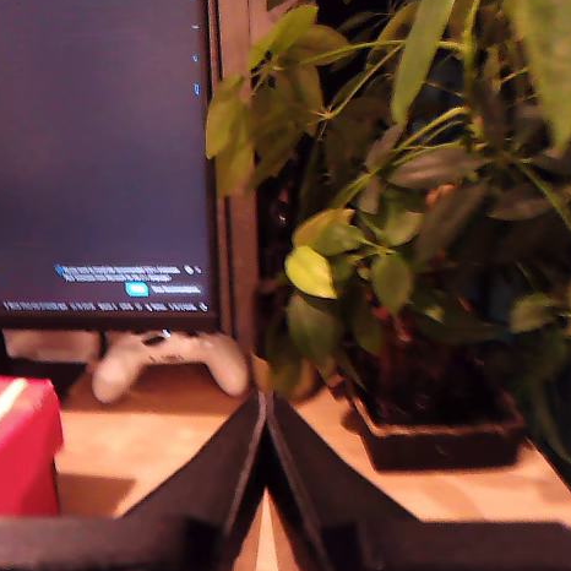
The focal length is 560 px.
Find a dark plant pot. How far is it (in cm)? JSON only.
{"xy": [484, 445], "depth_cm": 43.3}
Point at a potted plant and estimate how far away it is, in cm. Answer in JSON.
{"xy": [453, 177], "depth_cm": 36.8}
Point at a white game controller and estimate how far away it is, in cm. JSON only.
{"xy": [132, 353], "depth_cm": 57.6}
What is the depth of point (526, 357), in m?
0.489
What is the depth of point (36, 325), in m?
0.470
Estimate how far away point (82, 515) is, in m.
0.415
